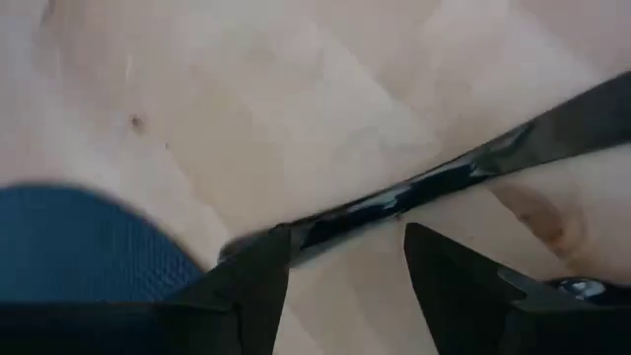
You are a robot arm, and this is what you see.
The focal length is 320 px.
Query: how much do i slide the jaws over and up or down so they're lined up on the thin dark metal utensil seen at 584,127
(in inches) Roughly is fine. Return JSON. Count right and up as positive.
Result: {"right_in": 3, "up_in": 1}
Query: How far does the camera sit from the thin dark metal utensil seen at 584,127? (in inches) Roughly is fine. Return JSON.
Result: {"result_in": 4}
